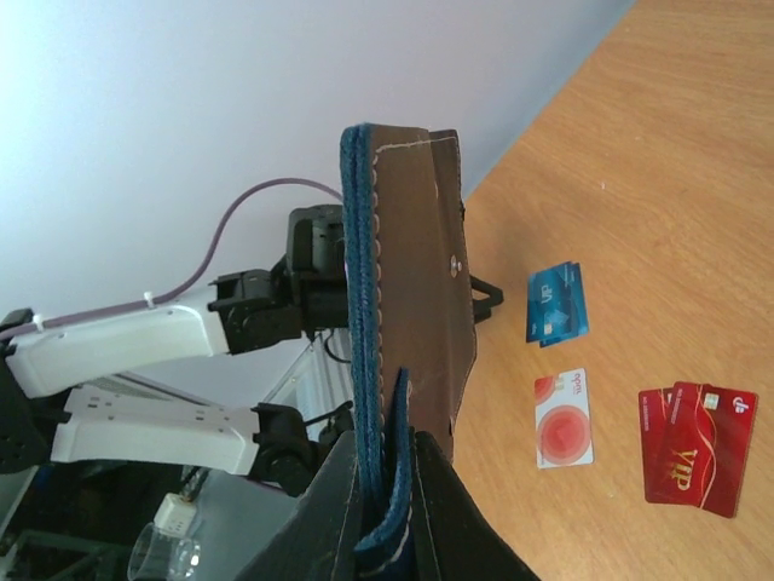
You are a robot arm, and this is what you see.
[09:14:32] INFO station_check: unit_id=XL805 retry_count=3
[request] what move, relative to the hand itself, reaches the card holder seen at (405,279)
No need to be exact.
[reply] right 0 cm / up 3 cm / forward 2 cm
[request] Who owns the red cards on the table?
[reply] Can't tell from the photo
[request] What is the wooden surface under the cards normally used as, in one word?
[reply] Table
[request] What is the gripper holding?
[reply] A brown item with blue edges
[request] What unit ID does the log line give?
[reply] The unit ID in the log line is XL805.
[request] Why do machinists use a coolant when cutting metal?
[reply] Coolant carries away heat and reduces friction, which helps the cutting tool last longer.
